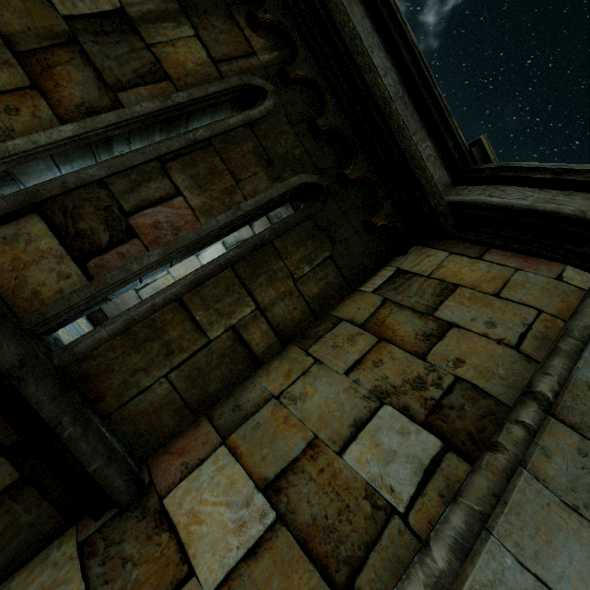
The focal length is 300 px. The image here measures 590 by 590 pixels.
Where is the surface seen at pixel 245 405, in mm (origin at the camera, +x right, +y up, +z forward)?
(-353, -788, 2109)

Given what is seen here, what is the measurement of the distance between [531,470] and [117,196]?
9.15 feet

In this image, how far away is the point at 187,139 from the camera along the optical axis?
2299mm

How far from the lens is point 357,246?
2945 mm

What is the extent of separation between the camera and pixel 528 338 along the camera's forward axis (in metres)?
2.01

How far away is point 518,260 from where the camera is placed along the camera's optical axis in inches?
103

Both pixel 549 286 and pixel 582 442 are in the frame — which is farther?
pixel 549 286

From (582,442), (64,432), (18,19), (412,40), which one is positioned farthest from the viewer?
(412,40)

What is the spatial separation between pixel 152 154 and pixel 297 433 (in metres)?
2.21

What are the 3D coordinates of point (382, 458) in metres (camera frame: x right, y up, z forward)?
(0.48, -0.90, 1.63)

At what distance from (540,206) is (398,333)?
1.80m

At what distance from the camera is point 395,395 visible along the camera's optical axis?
1896 millimetres

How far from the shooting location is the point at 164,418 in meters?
2.05

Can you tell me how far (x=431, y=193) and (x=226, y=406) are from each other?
279cm

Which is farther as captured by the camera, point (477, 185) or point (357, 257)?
point (477, 185)

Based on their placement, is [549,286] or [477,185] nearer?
[549,286]

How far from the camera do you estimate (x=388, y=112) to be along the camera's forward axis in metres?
2.88

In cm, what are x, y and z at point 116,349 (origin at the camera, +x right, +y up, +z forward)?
(-120, -37, 198)

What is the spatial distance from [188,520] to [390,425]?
1.25 m

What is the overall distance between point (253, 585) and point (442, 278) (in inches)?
98.0

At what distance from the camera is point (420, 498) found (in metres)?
1.47

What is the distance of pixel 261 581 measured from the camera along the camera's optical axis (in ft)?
4.44

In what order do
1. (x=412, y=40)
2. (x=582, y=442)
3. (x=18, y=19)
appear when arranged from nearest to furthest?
1. (x=582, y=442)
2. (x=18, y=19)
3. (x=412, y=40)
